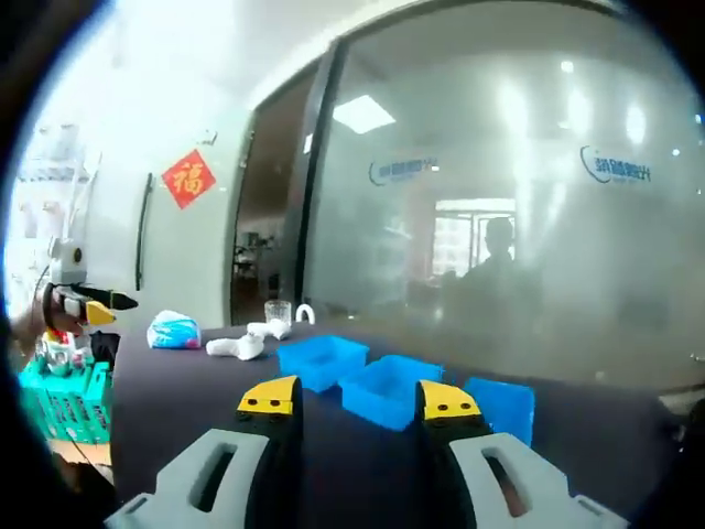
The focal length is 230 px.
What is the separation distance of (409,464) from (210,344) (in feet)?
1.457

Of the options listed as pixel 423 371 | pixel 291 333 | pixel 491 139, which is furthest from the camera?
pixel 291 333

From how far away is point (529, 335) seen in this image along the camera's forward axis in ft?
1.435

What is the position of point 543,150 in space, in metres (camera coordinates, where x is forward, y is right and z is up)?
(0.394, 0.446, 0.303)

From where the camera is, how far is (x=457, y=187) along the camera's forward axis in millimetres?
550

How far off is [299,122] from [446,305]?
49.69 inches

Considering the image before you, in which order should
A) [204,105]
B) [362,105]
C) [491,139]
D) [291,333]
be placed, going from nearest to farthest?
[491,139]
[291,333]
[362,105]
[204,105]

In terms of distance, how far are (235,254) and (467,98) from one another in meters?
1.675

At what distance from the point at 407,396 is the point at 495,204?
47.3cm

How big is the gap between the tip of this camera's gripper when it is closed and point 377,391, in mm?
304

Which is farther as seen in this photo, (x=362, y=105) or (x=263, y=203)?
(x=263, y=203)

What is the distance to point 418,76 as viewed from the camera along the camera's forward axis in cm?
59.6

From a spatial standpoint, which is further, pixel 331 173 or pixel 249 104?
pixel 249 104

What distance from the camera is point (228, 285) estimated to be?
1.520 meters

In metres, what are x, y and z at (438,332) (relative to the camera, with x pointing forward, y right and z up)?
(0.586, 0.198, -0.160)

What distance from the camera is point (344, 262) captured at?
795mm

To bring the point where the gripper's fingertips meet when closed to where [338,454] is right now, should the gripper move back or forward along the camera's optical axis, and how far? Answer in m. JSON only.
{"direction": "forward", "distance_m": 0.090}

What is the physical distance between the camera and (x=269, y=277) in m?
1.443

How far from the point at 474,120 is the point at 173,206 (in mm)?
1745

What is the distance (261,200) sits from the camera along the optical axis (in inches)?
53.36

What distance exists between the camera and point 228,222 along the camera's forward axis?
1.472 meters

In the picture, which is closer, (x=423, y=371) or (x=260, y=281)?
(x=423, y=371)

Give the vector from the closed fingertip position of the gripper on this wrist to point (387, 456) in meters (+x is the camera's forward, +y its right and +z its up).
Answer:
(0.091, 0.016, -0.170)

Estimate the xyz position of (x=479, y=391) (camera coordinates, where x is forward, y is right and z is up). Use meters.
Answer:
(0.318, 0.191, -0.199)

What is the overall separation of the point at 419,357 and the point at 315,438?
1.274ft

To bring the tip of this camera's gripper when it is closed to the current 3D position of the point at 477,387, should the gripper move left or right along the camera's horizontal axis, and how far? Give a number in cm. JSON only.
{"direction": "right", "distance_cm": 17.7}

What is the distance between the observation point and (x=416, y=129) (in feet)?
2.015
